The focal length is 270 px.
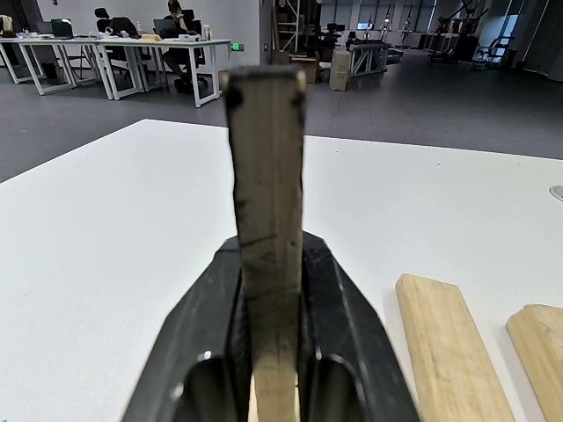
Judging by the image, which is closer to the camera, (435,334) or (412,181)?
(435,334)

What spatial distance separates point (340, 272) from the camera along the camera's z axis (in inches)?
2.53

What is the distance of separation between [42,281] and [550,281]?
16.48 inches

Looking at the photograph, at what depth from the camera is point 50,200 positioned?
1.022 feet

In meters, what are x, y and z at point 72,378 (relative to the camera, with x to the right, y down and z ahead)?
(-0.124, 0.092, 0.158)

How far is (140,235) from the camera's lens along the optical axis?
26.9 cm

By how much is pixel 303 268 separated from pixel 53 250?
0.923ft

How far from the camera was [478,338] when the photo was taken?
0.521ft

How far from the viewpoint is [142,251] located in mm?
250

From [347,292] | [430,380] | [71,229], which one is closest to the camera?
[347,292]

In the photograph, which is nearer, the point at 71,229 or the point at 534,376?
the point at 534,376

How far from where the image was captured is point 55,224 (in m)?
0.278

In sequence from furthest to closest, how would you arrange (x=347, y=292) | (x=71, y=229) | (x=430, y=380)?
(x=71, y=229), (x=430, y=380), (x=347, y=292)

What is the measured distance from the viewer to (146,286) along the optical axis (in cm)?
21.8

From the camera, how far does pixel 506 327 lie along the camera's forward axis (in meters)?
0.185

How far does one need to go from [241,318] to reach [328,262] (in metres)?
0.025

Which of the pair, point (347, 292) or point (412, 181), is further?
point (412, 181)

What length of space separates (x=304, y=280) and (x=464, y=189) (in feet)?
1.174

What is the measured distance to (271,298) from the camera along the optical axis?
0.197 ft

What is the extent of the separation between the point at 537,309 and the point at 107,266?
12.53 inches

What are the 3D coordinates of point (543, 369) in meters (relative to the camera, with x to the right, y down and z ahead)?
(0.151, 0.084, 0.151)

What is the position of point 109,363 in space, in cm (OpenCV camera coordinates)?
(-10.7, 8.7, 16.7)

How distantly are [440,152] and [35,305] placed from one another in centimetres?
52.5
